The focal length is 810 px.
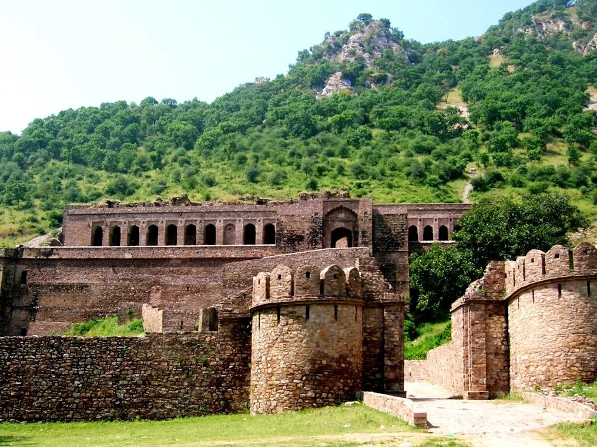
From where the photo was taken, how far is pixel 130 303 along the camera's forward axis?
4943cm

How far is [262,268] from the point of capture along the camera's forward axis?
25534mm

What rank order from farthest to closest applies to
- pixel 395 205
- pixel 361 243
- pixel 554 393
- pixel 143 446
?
pixel 395 205 → pixel 361 243 → pixel 554 393 → pixel 143 446

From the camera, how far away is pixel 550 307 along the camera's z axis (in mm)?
21354

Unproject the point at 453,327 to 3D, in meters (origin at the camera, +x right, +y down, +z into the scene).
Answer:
(4.96, 3.33, 25.98)

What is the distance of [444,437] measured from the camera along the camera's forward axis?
14833 mm

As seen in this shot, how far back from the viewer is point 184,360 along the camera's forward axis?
907 inches

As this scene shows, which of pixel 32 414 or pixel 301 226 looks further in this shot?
pixel 301 226

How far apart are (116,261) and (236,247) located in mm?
7701

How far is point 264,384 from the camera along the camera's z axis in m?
21.1

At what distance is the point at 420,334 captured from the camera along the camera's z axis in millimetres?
43083

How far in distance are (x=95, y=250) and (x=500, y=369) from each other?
34.0 m

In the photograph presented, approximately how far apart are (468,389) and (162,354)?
8849 mm

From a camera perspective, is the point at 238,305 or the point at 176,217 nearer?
the point at 238,305

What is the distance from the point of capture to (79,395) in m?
22.9

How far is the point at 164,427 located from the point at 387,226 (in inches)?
1297

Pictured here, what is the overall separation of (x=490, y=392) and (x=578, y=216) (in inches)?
1283

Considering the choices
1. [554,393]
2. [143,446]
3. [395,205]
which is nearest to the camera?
[143,446]

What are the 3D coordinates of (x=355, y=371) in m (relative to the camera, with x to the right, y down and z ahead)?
(1.48, 3.84, 20.89)

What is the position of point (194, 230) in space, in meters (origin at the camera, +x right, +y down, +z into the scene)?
(-7.88, 0.51, 60.87)

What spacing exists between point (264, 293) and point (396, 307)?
144 inches

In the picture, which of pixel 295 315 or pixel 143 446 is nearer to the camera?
pixel 143 446

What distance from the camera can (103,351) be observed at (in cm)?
2312
